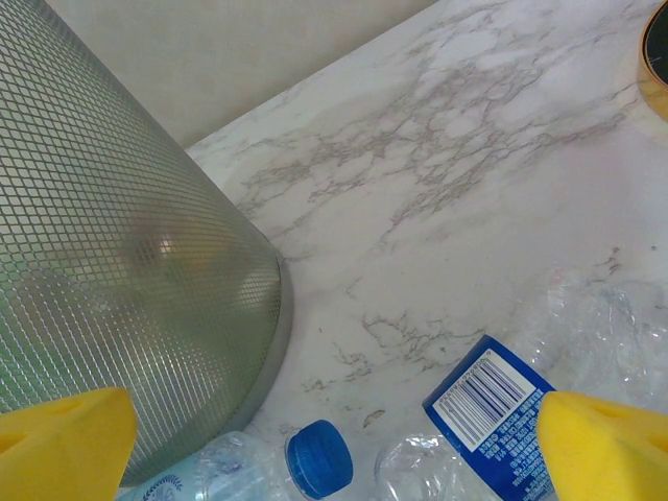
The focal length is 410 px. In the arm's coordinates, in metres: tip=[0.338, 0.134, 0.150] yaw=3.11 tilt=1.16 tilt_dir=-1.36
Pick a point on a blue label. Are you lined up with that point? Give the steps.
Blue label: at (483, 407)
Going straight down, the gripper lands at: (447, 475)
Gap right in the picture ~ 0.018 m
Gap up in the picture ~ 0.021 m
Picture right, in the arm's axes = (cos(yaw), sin(yaw)) = (cos(3.11), sin(3.11)) = (-1.000, 0.032)
Picture up, in the arm's axes = (-sin(yaw), cos(yaw)) = (-0.032, -1.000)
Move = gap right * picture right + gap up * picture up = 0.018 * (-1.000, 0.032) + 0.021 * (-0.032, -1.000) = (-0.019, -0.020) m
Target = tip + move = (0.338, 0.134) + (-0.019, -0.020) = (0.319, 0.114) m
Length of the move = sqrt((-0.019)**2 + (-0.020)**2) = 0.028 m
Lined up (within 0.02 m)? 0.028 >= 0.02, so no
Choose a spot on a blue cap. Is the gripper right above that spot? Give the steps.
Blue cap: at (316, 453)
Going straight down, the gripper lands at: (447, 475)
Gap right in the picture ~ -0.060 m
Gap up in the picture ~ 0.014 m
Picture right, in the arm's axes = (cos(yaw), sin(yaw)) = (cos(3.11), sin(3.11)) = (-1.000, 0.032)
Picture up, in the arm's axes = (-sin(yaw), cos(yaw)) = (-0.032, -1.000)
Move = gap right * picture right + gap up * picture up = -0.060 * (-1.000, 0.032) + 0.014 * (-0.032, -1.000) = (0.060, -0.016) m
Target = tip + move = (0.338, 0.134) + (0.060, -0.016) = (0.398, 0.118) m
Length of the move = sqrt(0.060**2 + (-0.016)**2) = 0.062 m
Lined up (within 0.02 m)? 0.062 >= 0.02, so no
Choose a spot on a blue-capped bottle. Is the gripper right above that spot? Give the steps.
Blue-capped bottle: at (237, 469)
Going straight down, the gripper lands at: (447, 475)
Gap right in the picture ~ -0.102 m
Gap up in the picture ~ 0.010 m
Picture right, in the arm's axes = (cos(yaw), sin(yaw)) = (cos(3.11), sin(3.11)) = (-1.000, 0.032)
Picture up, in the arm's axes = (-sin(yaw), cos(yaw)) = (-0.032, -1.000)
Move = gap right * picture right + gap up * picture up = -0.102 * (-1.000, 0.032) + 0.010 * (-0.032, -1.000) = (0.102, -0.013) m
Target = tip + move = (0.338, 0.134) + (0.102, -0.013) = (0.440, 0.121) m
Length of the move = sqrt(0.102**2 + (-0.013)**2) = 0.103 m
Lined up (within 0.02 m)? 0.103 >= 0.02, so no
